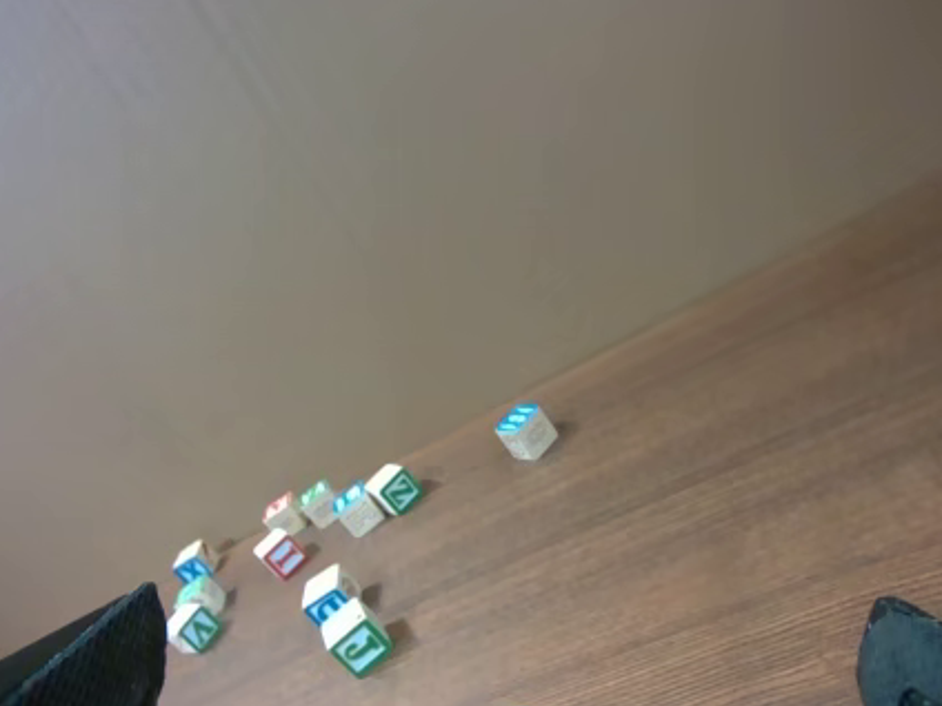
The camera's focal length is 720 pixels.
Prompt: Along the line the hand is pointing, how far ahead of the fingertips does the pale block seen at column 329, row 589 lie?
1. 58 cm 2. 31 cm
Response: 2. 31 cm

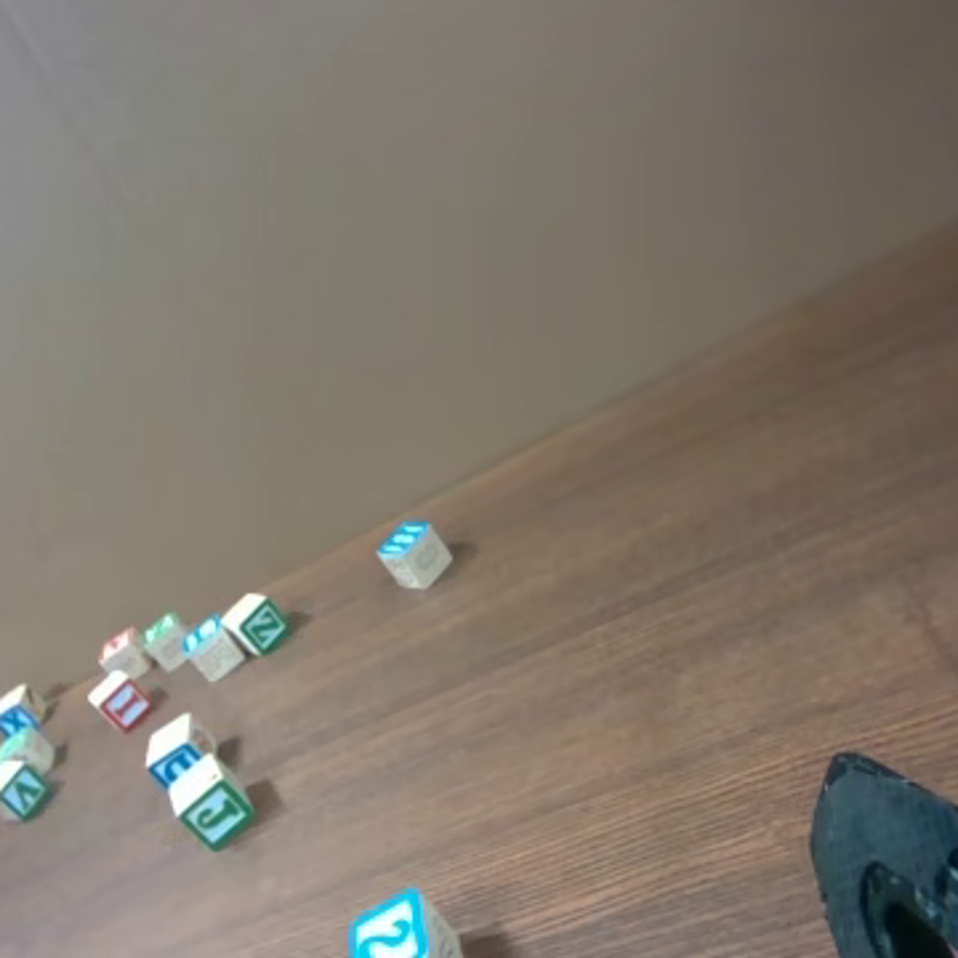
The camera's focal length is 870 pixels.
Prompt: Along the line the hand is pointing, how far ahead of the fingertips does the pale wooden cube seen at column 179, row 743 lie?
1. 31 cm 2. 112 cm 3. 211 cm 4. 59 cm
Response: 1. 31 cm

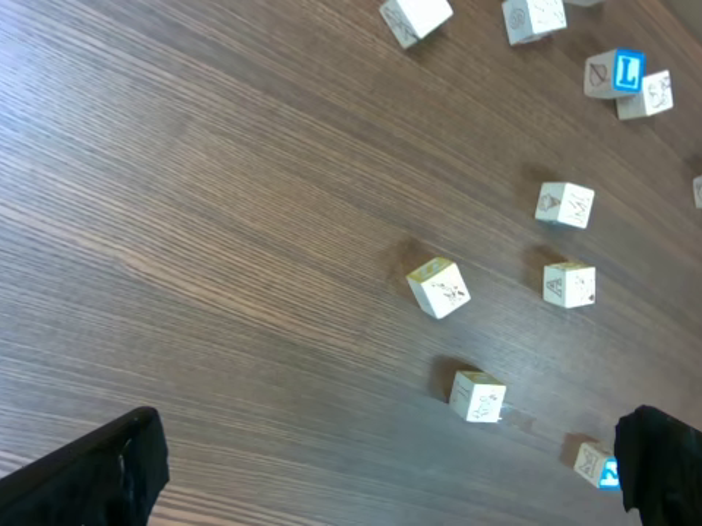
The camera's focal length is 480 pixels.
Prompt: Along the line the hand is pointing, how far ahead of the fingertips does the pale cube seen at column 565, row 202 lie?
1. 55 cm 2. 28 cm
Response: 2. 28 cm

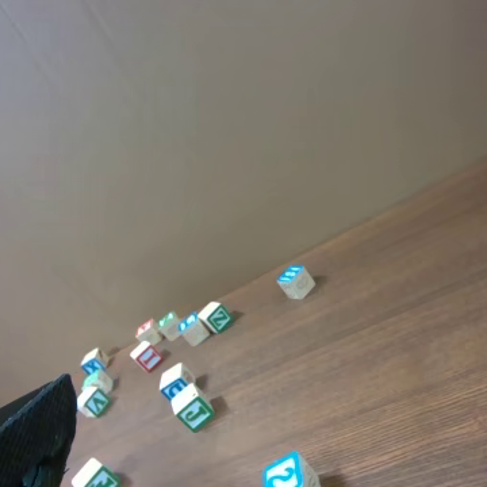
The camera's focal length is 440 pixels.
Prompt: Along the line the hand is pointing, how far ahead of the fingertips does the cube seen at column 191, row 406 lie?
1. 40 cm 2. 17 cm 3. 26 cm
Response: 3. 26 cm

